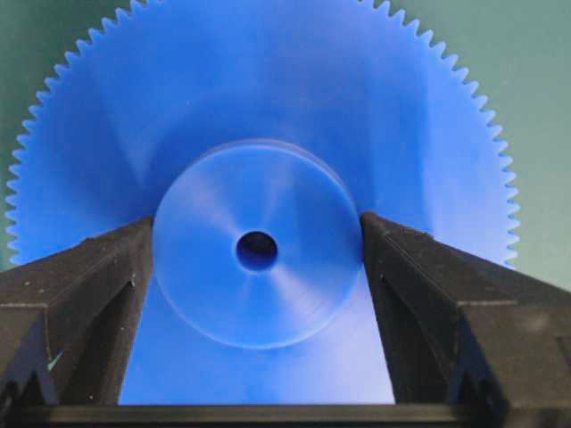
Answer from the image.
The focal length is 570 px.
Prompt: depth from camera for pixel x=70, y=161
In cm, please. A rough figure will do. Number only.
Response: 16

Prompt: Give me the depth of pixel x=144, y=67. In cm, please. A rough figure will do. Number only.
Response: 15

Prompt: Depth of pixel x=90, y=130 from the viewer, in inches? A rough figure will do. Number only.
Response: 6

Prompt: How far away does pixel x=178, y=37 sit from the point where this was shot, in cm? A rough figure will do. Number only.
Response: 15

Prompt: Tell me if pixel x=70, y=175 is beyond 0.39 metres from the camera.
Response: no

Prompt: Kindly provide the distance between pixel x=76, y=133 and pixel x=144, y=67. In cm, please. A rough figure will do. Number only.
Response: 3

